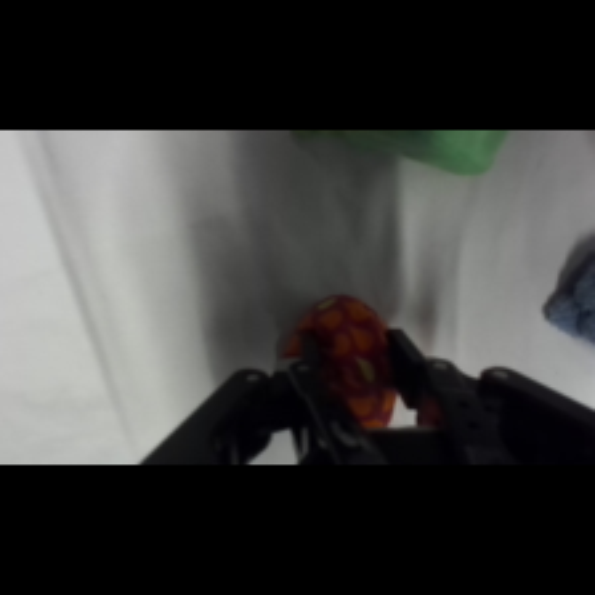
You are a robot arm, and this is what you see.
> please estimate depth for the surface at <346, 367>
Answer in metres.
Approximately 0.141m.
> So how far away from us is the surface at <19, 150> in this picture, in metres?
Approximately 0.146m.
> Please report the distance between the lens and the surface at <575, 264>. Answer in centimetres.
Approximately 17.2cm.
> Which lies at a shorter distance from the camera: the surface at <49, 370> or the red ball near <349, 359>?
The red ball near <349, 359>.
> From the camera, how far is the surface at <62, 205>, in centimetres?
Approximately 15.4cm.
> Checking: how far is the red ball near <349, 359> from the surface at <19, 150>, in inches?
Approximately 7.0in.
